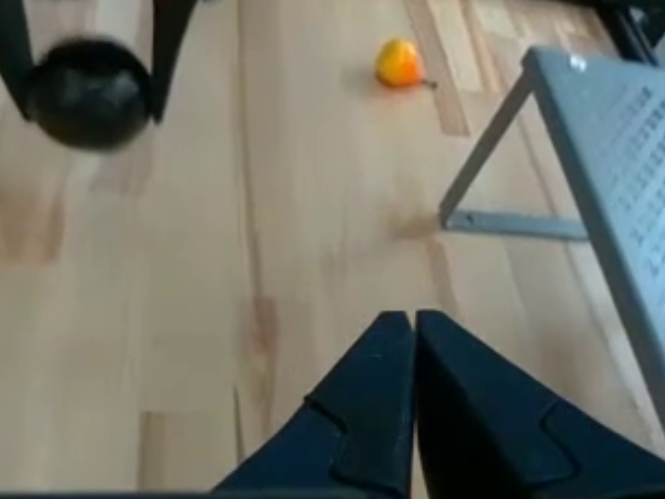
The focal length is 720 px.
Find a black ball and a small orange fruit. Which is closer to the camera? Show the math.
Black ball: pixel (88, 90), depth ≈ 33.5 cm
Small orange fruit: pixel (399, 57), depth ≈ 51.1 cm
Depths: 33.5 < 51.1
Closer to the camera: black ball
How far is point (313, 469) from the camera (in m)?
0.062
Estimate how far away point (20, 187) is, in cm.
38.0
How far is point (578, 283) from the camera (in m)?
0.458
